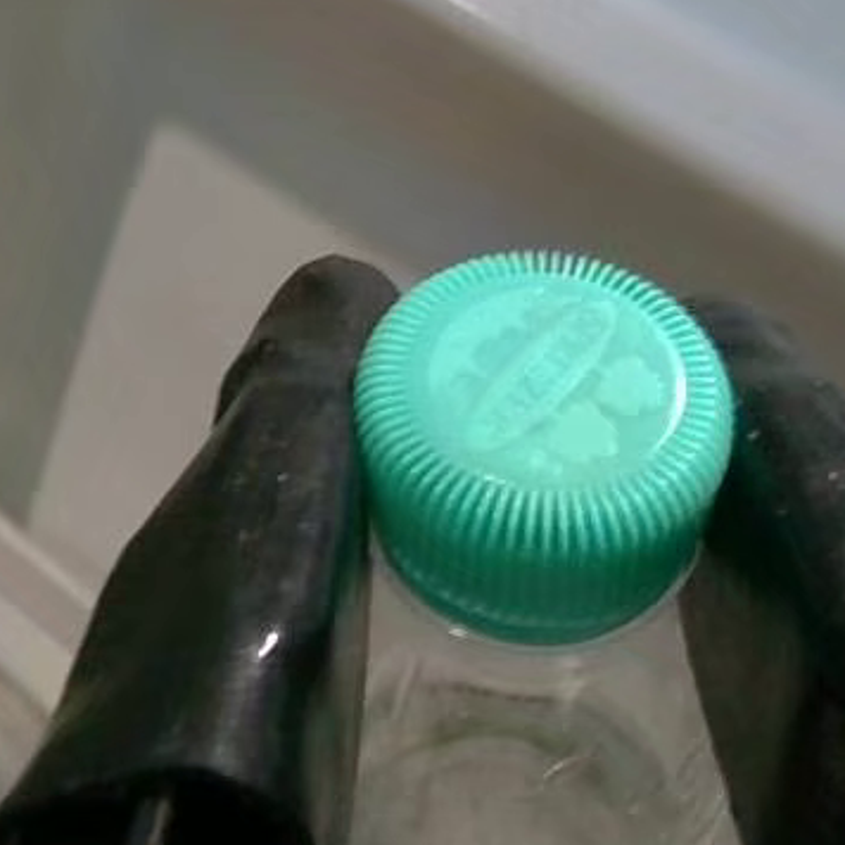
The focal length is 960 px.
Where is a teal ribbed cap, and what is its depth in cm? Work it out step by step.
Location: (544, 433)
Edge pixels: (544, 252), (544, 642)
Span in the image = 642 - 252 = 390 px
True span ~ 3.1 cm
Depth = focal length * true span / span in the image = 960 * 3.1 / 390 = 7.6 cm
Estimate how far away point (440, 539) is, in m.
0.071
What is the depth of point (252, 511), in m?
0.061
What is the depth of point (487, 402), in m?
0.074
